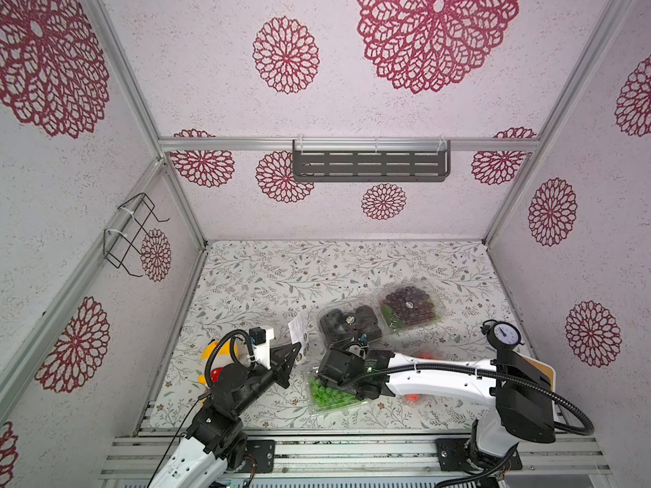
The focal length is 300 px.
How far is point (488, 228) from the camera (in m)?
1.24
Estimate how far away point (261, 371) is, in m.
0.67
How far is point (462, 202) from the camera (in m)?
1.15
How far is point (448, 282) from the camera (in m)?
1.11
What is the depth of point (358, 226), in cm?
124.0
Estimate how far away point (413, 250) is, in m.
1.22
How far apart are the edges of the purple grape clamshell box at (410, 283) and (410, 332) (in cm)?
16.1
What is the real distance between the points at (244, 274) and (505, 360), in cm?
90.3
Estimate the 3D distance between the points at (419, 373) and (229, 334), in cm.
35.0
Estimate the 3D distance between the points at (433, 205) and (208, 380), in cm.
97.2
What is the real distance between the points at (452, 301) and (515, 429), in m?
0.62
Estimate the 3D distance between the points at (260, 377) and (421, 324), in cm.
54.0
